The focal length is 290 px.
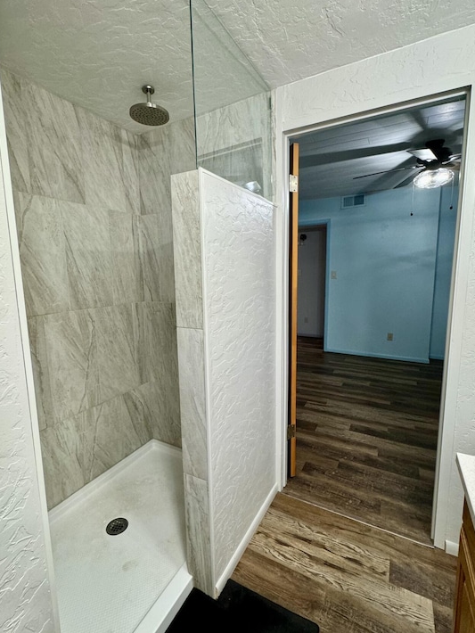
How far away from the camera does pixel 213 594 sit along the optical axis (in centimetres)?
129

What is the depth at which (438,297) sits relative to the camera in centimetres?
421

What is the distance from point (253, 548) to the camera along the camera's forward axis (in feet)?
5.08

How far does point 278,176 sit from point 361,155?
5.82ft

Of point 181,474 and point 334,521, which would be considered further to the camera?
point 181,474

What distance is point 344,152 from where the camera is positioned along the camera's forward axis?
2818 millimetres

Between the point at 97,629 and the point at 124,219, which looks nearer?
the point at 97,629

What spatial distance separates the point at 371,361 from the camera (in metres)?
4.50

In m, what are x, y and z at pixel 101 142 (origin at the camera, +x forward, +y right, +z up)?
(1.81, -0.88, 1.12)

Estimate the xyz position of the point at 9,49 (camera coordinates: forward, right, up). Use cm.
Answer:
(120, -99, 116)

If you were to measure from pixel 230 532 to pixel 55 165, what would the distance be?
212cm

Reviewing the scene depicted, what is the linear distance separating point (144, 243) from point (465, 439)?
7.25ft

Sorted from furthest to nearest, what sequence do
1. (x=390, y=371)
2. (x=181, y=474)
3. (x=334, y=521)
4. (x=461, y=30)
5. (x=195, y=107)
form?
(x=390, y=371)
(x=181, y=474)
(x=334, y=521)
(x=461, y=30)
(x=195, y=107)

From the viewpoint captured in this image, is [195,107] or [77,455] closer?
[195,107]

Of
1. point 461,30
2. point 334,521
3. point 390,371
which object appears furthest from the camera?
point 390,371

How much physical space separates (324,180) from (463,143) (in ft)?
8.60

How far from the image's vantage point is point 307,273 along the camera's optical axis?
6.15 metres

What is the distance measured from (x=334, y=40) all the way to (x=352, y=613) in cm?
243

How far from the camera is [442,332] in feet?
14.1

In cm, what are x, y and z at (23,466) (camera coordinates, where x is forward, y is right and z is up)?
(61, -46, -32)

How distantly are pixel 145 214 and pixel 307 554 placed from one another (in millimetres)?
2292

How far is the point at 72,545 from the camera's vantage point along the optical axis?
4.99ft

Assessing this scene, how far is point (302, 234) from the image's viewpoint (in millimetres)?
5794
